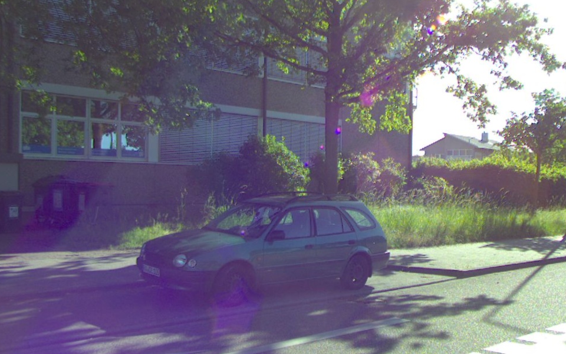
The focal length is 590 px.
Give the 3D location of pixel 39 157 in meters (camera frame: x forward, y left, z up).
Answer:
(19.09, 8.02, 0.61)

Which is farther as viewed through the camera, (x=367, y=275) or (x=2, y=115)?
(x=2, y=115)

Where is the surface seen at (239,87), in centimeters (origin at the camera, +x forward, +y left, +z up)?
(2453, 185, 361)

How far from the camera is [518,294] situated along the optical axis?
8925 millimetres

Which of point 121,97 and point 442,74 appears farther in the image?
point 442,74

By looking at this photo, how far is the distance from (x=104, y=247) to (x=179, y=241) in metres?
4.80

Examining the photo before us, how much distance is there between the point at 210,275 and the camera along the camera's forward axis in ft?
24.5

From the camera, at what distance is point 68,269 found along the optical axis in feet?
30.5

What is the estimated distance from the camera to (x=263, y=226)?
8.46m

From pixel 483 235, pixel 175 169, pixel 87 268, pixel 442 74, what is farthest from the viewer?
pixel 175 169

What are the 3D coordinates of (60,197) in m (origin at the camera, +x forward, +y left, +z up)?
(16.40, 6.30, -0.57)

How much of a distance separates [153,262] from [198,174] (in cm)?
1277

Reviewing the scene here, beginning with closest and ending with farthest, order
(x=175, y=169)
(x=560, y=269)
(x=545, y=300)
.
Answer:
(x=545, y=300), (x=560, y=269), (x=175, y=169)

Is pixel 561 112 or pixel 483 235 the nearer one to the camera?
pixel 483 235

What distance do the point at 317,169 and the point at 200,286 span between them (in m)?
15.8

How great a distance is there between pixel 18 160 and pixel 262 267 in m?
13.5

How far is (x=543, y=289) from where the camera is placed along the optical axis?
30.8ft

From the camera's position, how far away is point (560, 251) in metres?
14.4

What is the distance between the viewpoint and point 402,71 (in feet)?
58.1

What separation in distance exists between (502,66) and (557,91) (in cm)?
942

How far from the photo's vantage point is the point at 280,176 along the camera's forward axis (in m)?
17.9

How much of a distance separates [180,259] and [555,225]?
17086 mm

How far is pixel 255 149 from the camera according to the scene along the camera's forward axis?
1840cm
